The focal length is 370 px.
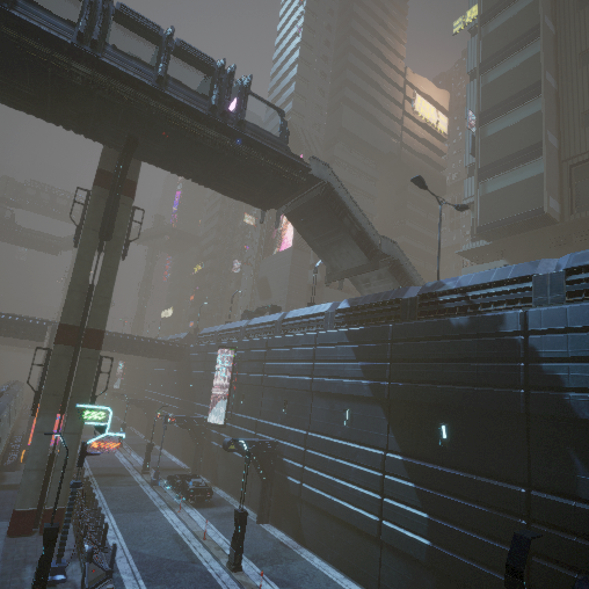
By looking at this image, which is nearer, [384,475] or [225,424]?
[384,475]

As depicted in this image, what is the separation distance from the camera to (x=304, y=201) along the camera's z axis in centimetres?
2512

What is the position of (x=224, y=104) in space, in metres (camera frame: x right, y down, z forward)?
(-3.57, -9.56, 19.40)

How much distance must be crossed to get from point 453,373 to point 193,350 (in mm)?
31671

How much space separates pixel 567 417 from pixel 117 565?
18276mm

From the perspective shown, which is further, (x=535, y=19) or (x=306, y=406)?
(x=535, y=19)

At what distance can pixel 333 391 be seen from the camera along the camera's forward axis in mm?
20355

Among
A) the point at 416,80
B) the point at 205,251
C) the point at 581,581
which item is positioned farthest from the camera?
the point at 205,251

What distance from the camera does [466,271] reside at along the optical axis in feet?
123

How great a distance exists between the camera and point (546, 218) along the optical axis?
1209 inches

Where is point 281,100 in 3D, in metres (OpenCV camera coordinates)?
(-2.05, -29.26, 58.08)

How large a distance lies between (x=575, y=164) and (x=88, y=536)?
42191 millimetres

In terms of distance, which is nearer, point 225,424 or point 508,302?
point 508,302

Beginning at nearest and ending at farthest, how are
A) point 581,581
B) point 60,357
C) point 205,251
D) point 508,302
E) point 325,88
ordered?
1. point 581,581
2. point 508,302
3. point 60,357
4. point 325,88
5. point 205,251

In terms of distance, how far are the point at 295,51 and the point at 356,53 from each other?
30.6 feet

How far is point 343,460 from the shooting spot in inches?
734

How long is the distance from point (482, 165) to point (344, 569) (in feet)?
116

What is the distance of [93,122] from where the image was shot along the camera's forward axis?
19098 mm

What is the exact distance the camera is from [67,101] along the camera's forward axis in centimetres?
1785

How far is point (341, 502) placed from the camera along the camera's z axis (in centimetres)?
1791

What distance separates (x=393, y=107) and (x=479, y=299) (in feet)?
181

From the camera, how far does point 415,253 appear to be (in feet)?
201

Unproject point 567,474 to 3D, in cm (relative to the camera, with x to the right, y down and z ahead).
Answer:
(833, 552, 1112)
